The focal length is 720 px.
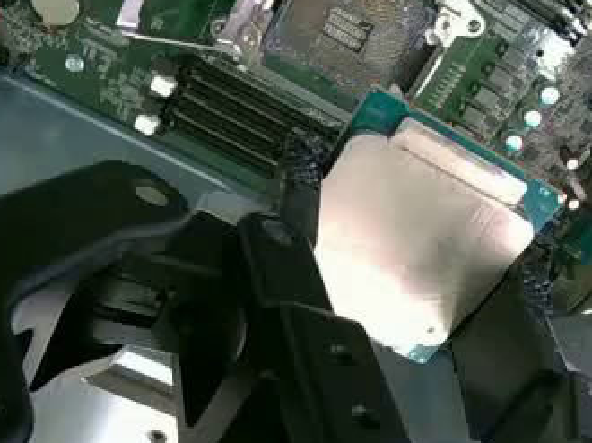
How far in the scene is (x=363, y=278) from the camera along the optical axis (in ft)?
0.49

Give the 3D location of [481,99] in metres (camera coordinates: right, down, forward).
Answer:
(0.083, -0.054, 0.319)

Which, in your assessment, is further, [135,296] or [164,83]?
[164,83]

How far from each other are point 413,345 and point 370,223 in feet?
0.10

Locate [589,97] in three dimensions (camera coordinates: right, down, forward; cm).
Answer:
(13.3, -5.6, 32.0)

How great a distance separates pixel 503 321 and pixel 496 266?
1.3cm

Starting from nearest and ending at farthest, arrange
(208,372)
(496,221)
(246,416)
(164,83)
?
(246,416) → (208,372) → (496,221) → (164,83)

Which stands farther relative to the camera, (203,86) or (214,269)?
(203,86)

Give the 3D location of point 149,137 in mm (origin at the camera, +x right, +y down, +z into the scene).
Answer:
(-69, -39, 349)

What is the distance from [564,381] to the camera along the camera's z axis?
0.12 metres

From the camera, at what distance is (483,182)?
14.4cm

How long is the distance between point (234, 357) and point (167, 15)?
25.1cm

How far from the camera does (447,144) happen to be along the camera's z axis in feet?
0.45

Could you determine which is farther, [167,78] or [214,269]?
[167,78]

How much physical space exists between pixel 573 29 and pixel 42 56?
9.14 inches

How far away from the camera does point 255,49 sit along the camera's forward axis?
1.050ft

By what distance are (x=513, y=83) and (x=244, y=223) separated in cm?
23.9

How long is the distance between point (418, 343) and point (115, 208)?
79 mm

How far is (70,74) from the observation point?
33.7 centimetres

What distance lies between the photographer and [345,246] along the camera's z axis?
0.15 m

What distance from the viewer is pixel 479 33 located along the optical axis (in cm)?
31.0

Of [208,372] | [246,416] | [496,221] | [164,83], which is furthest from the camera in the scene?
[164,83]

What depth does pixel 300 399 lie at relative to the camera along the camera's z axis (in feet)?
0.25
